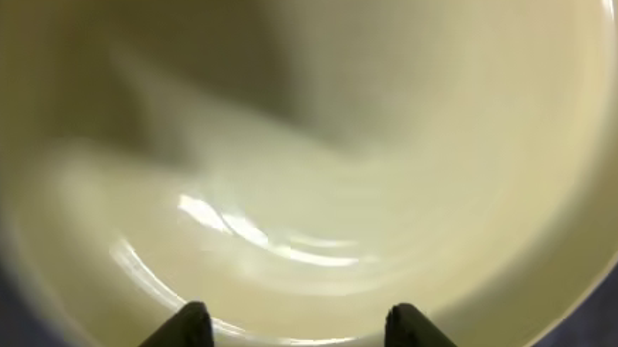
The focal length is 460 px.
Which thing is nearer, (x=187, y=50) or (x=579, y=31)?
(x=187, y=50)

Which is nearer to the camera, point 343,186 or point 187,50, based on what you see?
point 187,50

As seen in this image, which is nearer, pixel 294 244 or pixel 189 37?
pixel 189 37

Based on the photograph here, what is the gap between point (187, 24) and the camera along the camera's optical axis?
114 mm

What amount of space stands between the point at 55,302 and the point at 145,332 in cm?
2.8

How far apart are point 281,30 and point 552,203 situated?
10.8 centimetres

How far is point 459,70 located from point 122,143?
97 mm

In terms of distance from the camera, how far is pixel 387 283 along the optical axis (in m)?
0.15

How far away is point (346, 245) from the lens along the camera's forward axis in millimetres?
145

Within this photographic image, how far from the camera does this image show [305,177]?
0.14 metres

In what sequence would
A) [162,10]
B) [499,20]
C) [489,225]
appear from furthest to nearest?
[489,225]
[499,20]
[162,10]

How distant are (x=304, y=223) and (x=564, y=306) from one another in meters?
0.11

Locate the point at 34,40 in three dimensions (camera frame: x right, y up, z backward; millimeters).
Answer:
(-66, 32, -108)

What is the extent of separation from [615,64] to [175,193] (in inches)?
5.60

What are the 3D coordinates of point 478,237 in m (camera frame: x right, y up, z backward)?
(0.056, -0.021, -0.155)

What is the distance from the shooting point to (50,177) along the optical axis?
121mm

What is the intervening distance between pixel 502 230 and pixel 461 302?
2.9cm

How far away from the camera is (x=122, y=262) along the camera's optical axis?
0.13m

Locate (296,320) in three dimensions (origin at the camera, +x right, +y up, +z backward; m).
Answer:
(-0.004, -0.048, -0.150)

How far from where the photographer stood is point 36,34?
0.11 meters

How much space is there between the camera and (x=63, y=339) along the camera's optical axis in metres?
0.14

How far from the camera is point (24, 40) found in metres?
0.11

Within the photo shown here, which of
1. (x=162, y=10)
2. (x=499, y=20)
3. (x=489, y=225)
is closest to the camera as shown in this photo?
(x=162, y=10)
